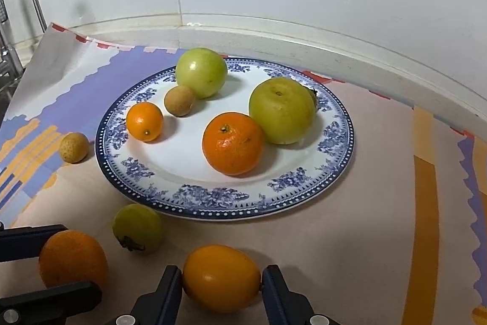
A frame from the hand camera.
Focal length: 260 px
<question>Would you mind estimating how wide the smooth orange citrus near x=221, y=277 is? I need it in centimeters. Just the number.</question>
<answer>3.7</answer>
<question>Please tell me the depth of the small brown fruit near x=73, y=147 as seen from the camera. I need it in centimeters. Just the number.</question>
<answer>19.0</answer>
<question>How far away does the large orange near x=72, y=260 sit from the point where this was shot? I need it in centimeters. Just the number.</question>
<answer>11.1</answer>
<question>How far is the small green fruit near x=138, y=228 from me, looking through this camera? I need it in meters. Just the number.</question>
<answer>0.133</answer>
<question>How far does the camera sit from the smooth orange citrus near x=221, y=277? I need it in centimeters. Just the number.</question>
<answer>11.0</answer>
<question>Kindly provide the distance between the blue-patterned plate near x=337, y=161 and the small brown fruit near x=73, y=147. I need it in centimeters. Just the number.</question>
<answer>20.7</answer>
